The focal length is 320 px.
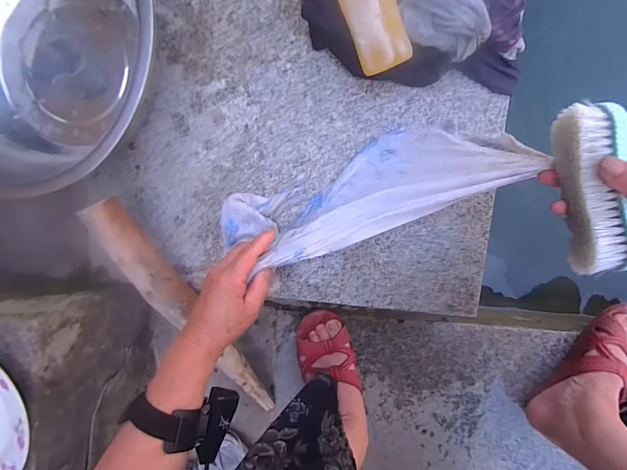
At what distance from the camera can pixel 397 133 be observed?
0.44 m

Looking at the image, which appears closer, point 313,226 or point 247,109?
point 313,226

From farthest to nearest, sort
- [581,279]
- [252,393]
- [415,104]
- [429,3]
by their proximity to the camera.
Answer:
[581,279], [252,393], [415,104], [429,3]

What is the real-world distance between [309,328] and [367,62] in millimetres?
403

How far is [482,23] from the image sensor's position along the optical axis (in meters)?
0.35

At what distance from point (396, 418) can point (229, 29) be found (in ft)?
2.25

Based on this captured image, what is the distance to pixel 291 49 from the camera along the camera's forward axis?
1.456ft

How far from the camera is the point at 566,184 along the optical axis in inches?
12.23

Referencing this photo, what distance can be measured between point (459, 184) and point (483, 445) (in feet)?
1.65

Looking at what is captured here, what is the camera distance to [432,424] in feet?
1.91

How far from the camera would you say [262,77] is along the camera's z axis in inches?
17.85

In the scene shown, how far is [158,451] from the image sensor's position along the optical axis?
29.5 cm

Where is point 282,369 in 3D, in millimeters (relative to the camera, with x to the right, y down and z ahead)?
(-57, 244, 585)

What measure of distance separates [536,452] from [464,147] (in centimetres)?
57.3

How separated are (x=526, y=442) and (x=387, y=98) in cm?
63.9

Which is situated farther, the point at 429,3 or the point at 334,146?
the point at 334,146

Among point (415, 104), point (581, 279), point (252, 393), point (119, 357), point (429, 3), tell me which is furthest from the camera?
point (581, 279)

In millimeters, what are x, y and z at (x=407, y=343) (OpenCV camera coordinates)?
(163, 188, 561)

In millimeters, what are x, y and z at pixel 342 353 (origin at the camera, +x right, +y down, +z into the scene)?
(48, 194, 529)

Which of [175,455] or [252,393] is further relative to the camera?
[252,393]

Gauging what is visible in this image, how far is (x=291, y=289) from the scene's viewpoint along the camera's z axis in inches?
19.23

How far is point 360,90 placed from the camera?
442 mm

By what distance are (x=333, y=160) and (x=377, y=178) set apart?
2.61 inches
